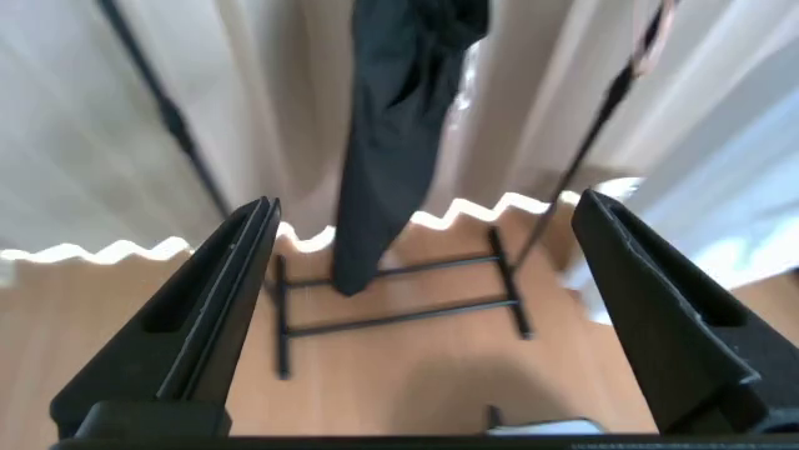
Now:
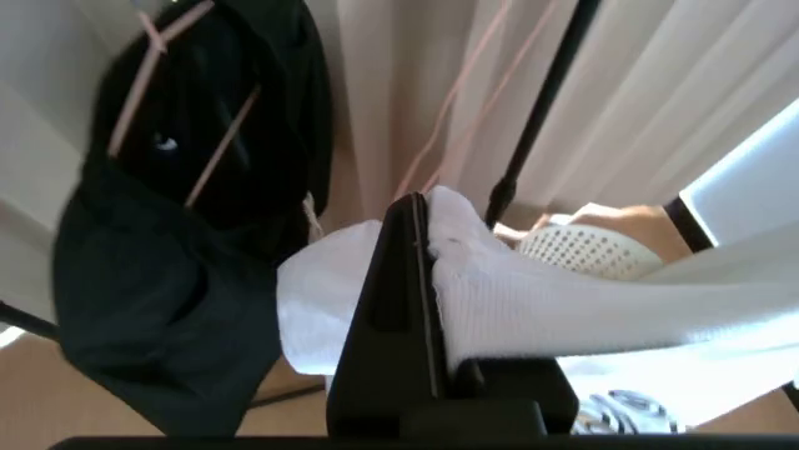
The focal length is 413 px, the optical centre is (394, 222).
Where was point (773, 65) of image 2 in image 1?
out of view
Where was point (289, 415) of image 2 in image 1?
[364, 342]
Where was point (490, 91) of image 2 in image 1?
[589, 34]
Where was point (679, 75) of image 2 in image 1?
[776, 25]
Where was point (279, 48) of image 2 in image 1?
out of view
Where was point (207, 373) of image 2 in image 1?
[384, 195]
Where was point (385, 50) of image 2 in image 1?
out of view
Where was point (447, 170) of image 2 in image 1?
[538, 112]
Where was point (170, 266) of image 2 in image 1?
[404, 61]
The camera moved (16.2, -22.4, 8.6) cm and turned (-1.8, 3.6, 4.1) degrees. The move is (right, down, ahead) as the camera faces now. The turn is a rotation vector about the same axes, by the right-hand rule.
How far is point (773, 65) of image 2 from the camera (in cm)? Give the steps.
In image 1: out of view, so can't triangulate
Estimated depth ~ 96.5 cm
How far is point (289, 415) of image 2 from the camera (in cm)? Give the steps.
In image 1: (364, 342)
Lens distortion: small
Corrected for the turn = (364, 342) rotated by (1.8, -3.6, -4.1) degrees = (346, 331)
Shift in y = 331 - 415 = -84 px
Pixels from centre = 331 - 222 = 109 px
Depth = (focal length * move down - pixels from centre * move ahead) / shift = (413 * (-22.4) - 109 * 8.6) / (-84) = (-9251.2 - 937.4) / (-84) = -10188.6 / (-84) = 121.3 cm
